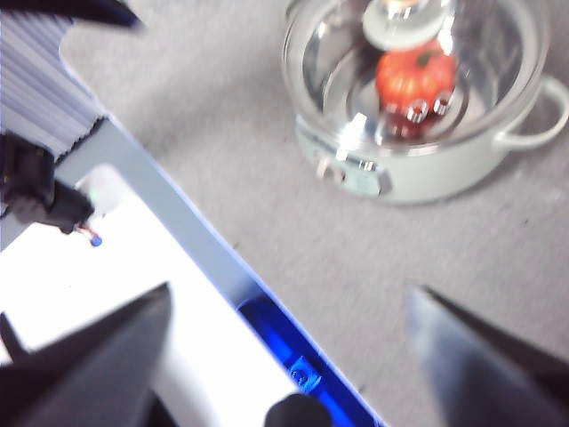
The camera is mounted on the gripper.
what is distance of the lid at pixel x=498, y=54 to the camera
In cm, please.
I'd estimate 41.6 cm.
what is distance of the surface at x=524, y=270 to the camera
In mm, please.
411 mm, roughly.
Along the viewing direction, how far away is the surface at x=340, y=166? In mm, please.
391 mm or so.
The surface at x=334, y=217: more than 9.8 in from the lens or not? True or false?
True
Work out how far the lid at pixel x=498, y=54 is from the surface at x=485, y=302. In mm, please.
Close to 255 mm.
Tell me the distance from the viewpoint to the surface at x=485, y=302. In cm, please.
It's 41.0 cm away.
